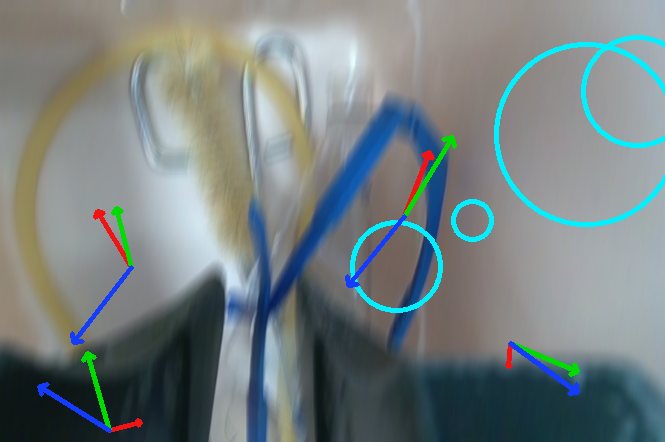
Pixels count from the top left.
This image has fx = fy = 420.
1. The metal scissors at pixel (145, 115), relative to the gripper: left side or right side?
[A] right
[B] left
B
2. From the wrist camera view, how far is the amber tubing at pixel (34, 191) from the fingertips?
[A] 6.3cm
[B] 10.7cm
B
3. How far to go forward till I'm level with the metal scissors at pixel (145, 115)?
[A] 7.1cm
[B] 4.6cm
A
